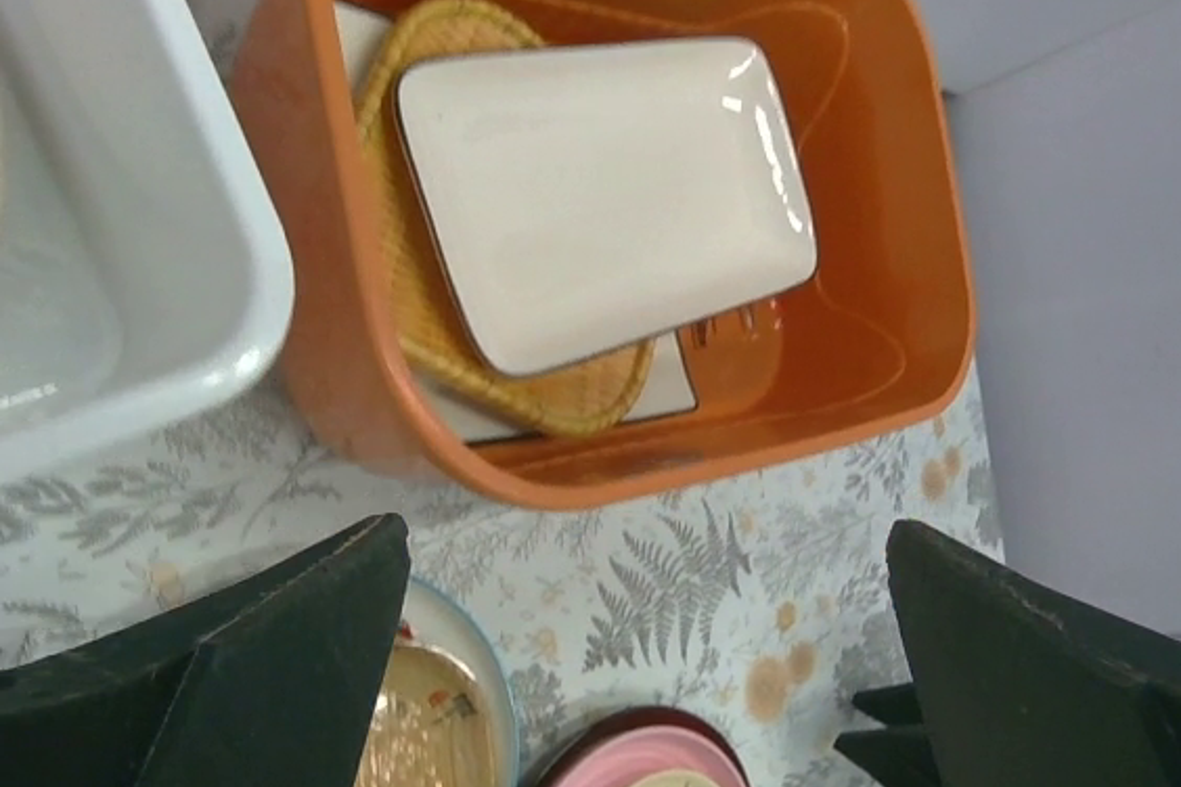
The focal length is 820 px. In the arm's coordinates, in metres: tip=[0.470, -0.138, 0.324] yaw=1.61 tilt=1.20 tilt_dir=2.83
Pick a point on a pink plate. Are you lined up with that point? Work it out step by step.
Pink plate: at (635, 754)
Spot straight below the gripper: (216, 569)
Error right in the picture ≈ 0.226 m
Error up in the picture ≈ -0.101 m
Picture right, in the arm's axes = (cos(yaw), sin(yaw)) = (cos(1.61), sin(1.61)) = (-0.039, 0.999)
Picture up, in the arm's axes = (-sin(yaw), cos(yaw)) = (-0.999, -0.039)
Move = error right * picture right + error up * picture up = 0.226 * (-0.039, 0.999) + (-0.101) * (-0.999, -0.039) = (0.092, 0.230) m
Goal = tip + move = (0.470, -0.138) + (0.092, 0.230) = (0.562, 0.092) m
Distance to move = sqrt(0.092^2 + 0.230^2) = 0.248 m
Lined up (within 0.02 m)? 0.248 >= 0.02, so no
